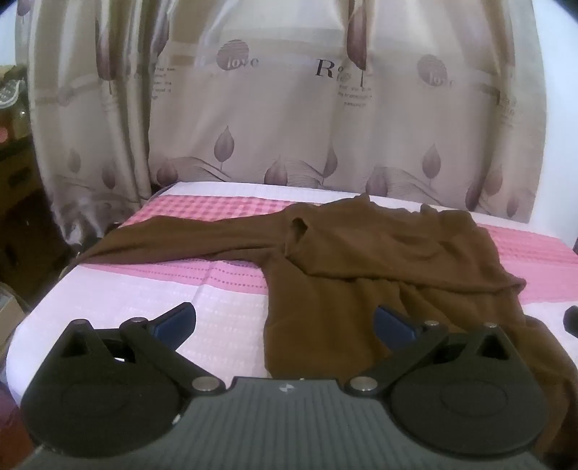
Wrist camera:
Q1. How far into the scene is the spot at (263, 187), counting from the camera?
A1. 62.9 cm

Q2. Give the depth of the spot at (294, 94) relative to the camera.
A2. 53.0 cm

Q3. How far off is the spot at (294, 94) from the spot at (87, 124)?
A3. 62.1 cm

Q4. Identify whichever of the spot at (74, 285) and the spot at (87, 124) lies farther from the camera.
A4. the spot at (87, 124)

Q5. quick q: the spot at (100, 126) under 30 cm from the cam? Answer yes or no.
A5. no

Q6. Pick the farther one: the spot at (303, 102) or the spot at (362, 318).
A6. the spot at (303, 102)

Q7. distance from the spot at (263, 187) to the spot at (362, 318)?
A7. 44.1 cm

